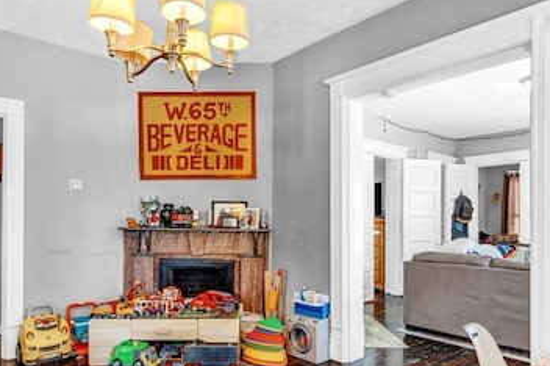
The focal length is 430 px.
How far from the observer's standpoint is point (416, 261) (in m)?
4.53

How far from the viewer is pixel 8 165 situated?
3.57 metres

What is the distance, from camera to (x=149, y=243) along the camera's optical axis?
4.12 m

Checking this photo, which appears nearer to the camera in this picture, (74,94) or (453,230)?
(74,94)

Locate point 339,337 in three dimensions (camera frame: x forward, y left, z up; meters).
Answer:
(3.45, -0.53, -1.28)

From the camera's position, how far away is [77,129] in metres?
3.96

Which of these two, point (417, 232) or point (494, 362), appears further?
point (417, 232)

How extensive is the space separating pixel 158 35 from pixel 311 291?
2473 mm

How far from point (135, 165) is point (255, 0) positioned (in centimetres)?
195

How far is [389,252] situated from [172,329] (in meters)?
4.16

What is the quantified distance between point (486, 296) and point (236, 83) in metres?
3.09

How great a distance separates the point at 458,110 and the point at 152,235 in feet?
13.7

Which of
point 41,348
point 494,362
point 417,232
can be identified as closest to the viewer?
point 494,362

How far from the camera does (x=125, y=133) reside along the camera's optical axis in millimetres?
4199

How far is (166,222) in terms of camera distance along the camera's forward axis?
408 centimetres

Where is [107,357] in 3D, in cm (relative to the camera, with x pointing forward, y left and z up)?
(326, 133, -139)

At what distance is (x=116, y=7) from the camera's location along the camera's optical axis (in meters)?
1.77

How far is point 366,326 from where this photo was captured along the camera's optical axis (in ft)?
15.1

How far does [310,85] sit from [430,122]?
315 cm

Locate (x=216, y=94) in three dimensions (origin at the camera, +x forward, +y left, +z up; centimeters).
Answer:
(425, 57, 83)

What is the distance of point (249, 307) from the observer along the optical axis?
409cm

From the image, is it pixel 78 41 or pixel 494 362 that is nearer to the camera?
pixel 494 362

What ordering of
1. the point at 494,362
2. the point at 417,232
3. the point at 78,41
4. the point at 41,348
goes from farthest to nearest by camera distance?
1. the point at 417,232
2. the point at 78,41
3. the point at 41,348
4. the point at 494,362
